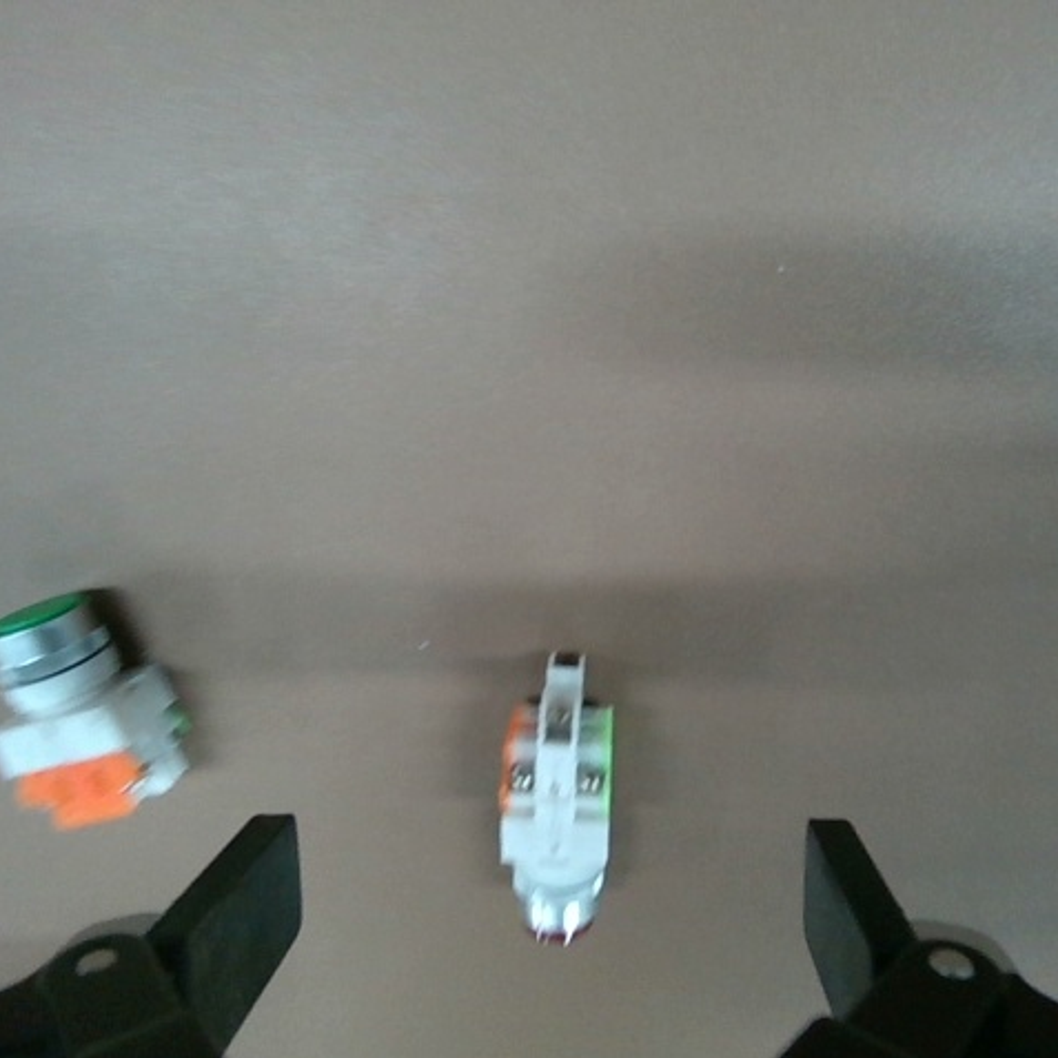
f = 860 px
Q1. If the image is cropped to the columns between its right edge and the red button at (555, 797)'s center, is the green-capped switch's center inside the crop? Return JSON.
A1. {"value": "no"}

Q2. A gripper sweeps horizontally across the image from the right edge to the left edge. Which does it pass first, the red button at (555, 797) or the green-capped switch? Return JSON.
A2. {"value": "the red button"}

